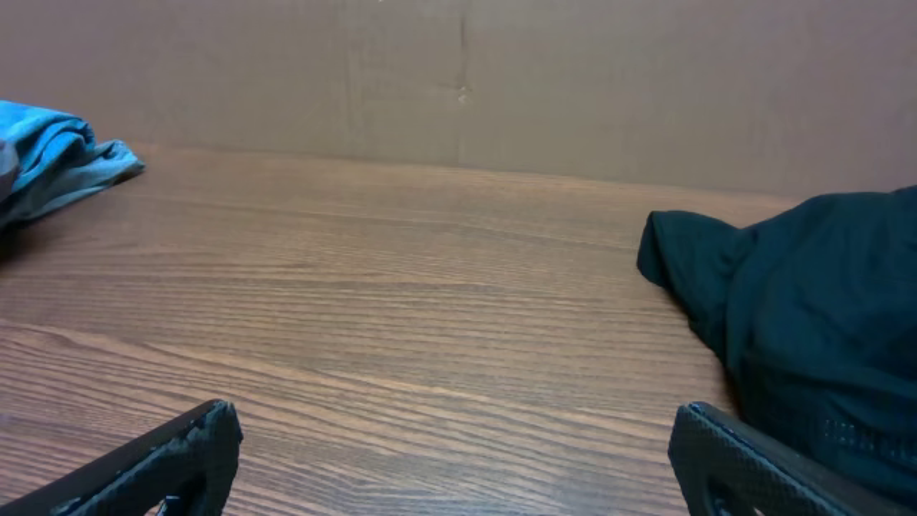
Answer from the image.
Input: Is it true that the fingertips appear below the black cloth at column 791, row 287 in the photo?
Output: yes
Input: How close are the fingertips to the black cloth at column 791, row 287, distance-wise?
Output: about 31.8 centimeters
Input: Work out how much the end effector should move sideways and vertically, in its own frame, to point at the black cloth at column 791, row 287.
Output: 22.9 centimeters right, 7.9 centimeters down
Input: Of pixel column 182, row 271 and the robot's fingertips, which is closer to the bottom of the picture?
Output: the robot's fingertips
